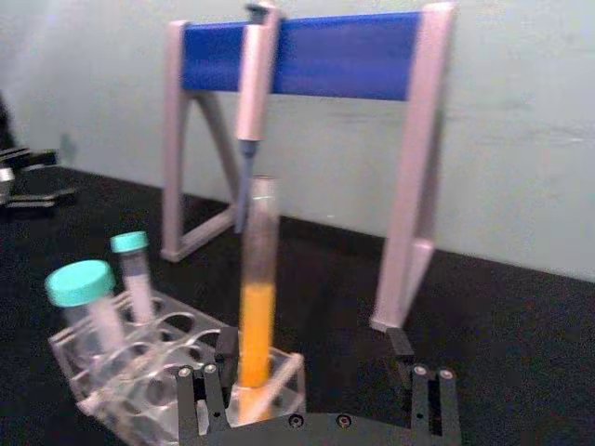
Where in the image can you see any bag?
not in the image
